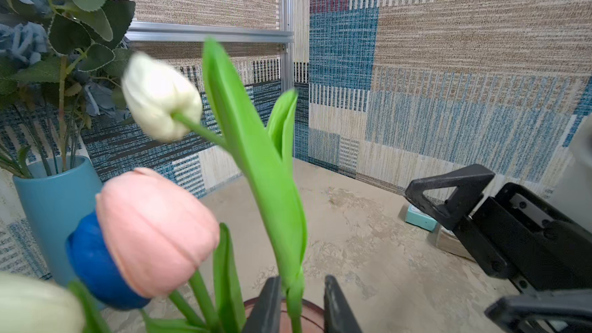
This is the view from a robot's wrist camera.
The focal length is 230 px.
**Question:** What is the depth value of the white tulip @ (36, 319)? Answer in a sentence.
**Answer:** Relative to the camera, the white tulip @ (36, 319) sits at a depth of 57 millimeters.

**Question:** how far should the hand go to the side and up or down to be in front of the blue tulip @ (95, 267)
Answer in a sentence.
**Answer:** Relative to where the gripper currently aims, the blue tulip @ (95, 267) lies 77 millimeters to the left and 14 millimeters up.

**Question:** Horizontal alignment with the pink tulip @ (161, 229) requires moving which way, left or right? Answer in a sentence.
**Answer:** Relative to the end effector, the pink tulip @ (161, 229) falls on the left.

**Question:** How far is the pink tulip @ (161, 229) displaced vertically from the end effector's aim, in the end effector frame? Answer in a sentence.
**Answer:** In the gripper frame, the vertical correction needed to align with the pink tulip @ (161, 229) is 33 millimeters up.

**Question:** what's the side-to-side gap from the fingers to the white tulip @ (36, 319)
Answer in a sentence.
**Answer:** Measured sideways from the fingers, the position of the white tulip @ (36, 319) is 66 millimeters to the left.

